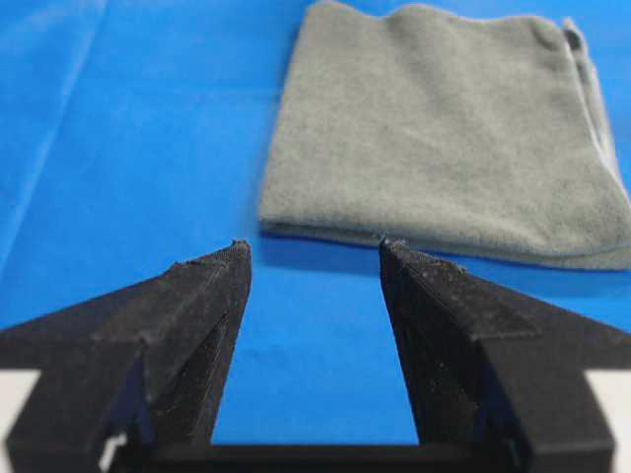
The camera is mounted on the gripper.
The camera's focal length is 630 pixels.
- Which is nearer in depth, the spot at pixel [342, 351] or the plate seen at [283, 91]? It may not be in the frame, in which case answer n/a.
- n/a
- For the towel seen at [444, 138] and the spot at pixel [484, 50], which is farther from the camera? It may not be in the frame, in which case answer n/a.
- the spot at pixel [484, 50]
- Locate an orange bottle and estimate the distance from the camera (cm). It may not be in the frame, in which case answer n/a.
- n/a
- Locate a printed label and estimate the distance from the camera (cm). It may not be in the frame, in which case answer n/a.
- n/a
